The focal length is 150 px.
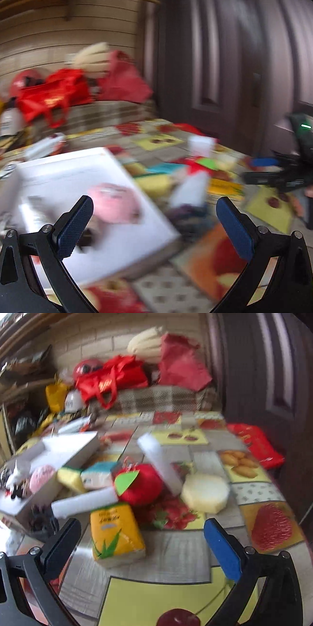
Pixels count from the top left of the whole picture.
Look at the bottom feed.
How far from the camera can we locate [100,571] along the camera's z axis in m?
0.124

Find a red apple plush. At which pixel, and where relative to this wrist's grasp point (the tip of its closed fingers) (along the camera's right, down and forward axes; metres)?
(142, 484), offset (-0.007, -0.023, 0.059)

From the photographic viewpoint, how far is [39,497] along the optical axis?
6.84 inches

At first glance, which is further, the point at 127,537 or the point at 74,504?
the point at 74,504

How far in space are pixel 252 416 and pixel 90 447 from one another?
80.2cm

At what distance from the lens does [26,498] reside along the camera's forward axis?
0.210 meters

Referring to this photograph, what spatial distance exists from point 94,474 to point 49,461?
0.798 feet

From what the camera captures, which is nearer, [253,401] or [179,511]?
[179,511]

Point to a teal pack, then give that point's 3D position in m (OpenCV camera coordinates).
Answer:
[98, 475], at (-0.084, 0.009, 0.205)

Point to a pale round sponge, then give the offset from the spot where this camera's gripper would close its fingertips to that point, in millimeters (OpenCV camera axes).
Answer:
(204, 492), offset (74, -12, 59)

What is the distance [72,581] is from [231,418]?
2.817 ft

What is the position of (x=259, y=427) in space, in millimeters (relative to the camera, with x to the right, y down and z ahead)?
(539, -223, 611)

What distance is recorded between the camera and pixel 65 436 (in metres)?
0.382

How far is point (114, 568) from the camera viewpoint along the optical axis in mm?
128

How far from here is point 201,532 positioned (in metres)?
0.164

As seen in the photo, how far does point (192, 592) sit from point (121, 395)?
821 millimetres

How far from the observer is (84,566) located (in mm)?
126

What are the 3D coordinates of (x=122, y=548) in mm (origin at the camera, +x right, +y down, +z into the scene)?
(-31, 75, 124)

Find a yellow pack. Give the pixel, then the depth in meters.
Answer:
[116,534], 0.137 meters

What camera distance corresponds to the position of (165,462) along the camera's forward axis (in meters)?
0.182

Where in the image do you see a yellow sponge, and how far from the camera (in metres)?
(69, 478), 0.209 metres

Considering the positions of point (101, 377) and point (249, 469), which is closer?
point (249, 469)

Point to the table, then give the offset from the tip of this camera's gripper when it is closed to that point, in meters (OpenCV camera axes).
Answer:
(180,556), offset (0.039, 0.052, 0.013)
